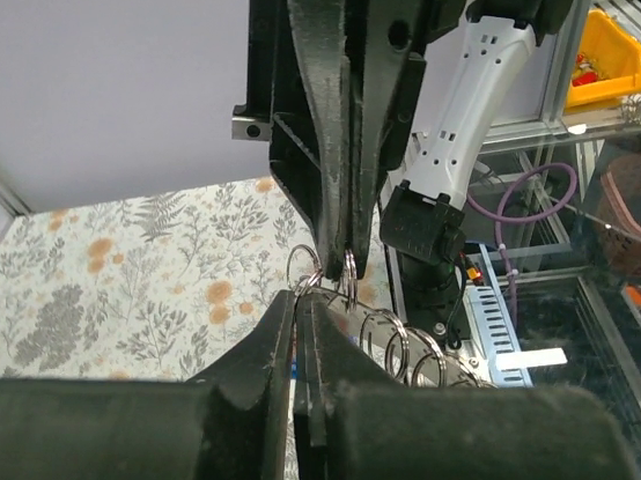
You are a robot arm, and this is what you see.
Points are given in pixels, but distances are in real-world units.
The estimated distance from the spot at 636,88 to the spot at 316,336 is 865mm.
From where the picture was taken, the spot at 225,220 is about 747mm away.
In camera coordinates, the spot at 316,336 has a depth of 101mm.
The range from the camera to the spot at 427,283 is 562mm.
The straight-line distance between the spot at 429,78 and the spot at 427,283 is 368mm.
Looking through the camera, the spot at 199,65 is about 703mm away.
